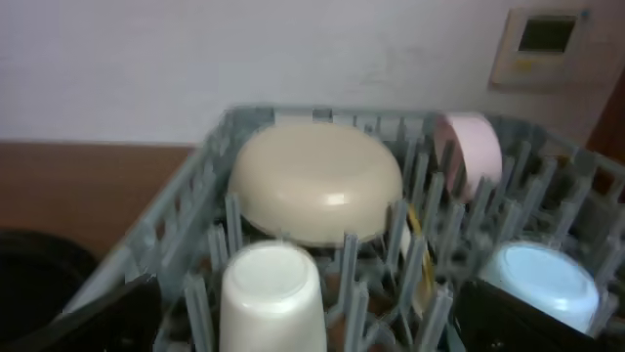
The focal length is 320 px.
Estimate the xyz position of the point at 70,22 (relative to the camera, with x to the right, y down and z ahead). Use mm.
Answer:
(-395, -252, 518)

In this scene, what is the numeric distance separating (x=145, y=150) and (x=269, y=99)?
10.07 inches

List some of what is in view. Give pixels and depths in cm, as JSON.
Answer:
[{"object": "white cup", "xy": [270, 299], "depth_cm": 17.1}]

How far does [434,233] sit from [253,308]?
0.882 feet

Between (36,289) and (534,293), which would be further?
(36,289)

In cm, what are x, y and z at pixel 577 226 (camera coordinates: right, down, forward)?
(32.4, 6.2, 37.9)

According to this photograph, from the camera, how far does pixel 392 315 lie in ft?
0.896

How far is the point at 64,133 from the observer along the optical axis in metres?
0.613

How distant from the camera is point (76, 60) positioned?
547mm

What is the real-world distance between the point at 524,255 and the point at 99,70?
66.6cm

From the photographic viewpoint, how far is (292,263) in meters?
0.196

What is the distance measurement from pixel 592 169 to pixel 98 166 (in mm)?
705

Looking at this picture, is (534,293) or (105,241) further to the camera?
(105,241)

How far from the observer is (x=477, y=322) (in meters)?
0.085

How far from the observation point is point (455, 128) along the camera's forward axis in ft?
1.221

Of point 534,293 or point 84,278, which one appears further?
point 84,278

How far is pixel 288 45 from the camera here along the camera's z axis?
0.539 metres

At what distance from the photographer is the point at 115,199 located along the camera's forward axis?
45.0 centimetres
